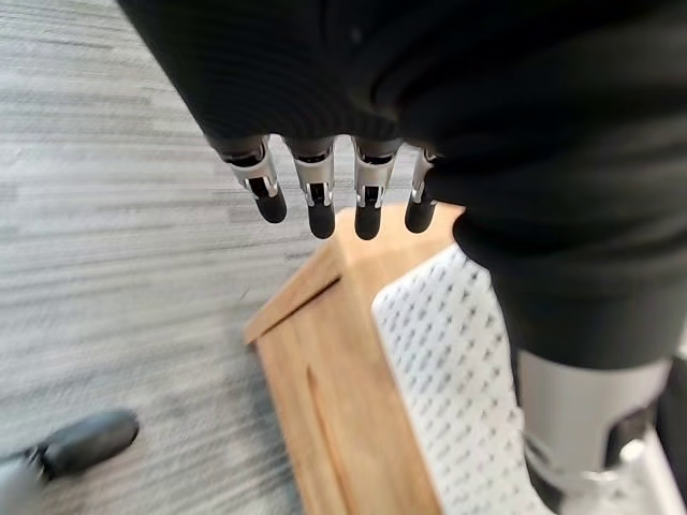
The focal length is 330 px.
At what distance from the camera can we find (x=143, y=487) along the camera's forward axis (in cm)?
49.2

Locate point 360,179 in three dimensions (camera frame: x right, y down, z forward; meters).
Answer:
(0.004, -0.045, 0.155)

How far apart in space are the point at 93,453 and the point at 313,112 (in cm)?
60.8

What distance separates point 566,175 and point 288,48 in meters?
0.052

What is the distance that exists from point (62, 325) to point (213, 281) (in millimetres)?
226

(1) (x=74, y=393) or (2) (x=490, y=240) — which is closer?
(2) (x=490, y=240)

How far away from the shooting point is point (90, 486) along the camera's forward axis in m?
0.468

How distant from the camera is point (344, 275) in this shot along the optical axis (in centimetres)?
28.2

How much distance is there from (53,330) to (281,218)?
54.5cm

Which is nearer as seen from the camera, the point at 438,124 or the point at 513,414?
the point at 438,124

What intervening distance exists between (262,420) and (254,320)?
17.2 centimetres

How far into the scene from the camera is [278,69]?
0.216 feet

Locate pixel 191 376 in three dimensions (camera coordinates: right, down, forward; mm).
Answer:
(-263, 165, 557)

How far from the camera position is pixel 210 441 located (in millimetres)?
538

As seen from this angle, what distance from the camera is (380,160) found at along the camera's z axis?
0.422 feet

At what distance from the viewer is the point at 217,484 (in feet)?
1.722

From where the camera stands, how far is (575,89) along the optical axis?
0.047 metres

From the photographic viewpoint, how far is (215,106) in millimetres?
76

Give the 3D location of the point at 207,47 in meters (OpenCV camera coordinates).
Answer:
(-0.026, -0.042, 0.061)

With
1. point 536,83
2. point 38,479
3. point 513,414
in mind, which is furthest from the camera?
point 38,479

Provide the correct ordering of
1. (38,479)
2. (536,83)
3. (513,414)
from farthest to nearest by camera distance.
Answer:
(38,479)
(513,414)
(536,83)

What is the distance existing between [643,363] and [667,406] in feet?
0.300

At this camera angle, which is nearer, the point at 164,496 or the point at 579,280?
the point at 579,280
